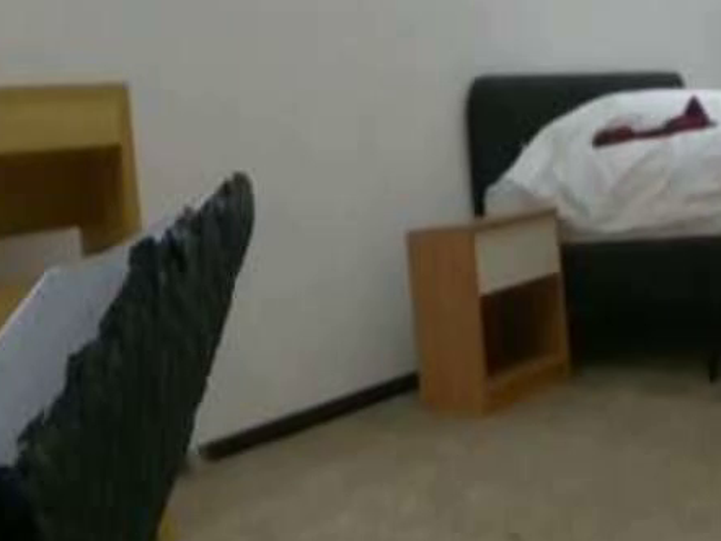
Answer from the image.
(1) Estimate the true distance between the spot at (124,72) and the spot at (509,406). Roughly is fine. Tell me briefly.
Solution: The distance separating the spot at (124,72) and the spot at (509,406) is roughly 131 centimetres.
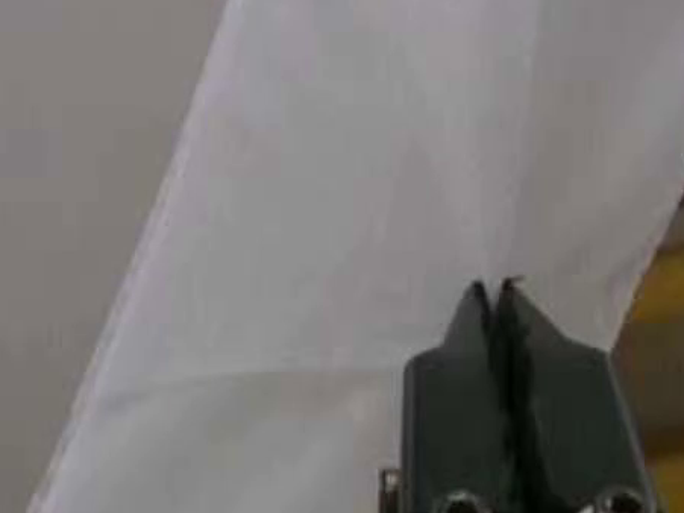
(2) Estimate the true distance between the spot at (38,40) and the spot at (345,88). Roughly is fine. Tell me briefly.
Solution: The distance separating the spot at (38,40) and the spot at (345,88) is roughly 237 centimetres.
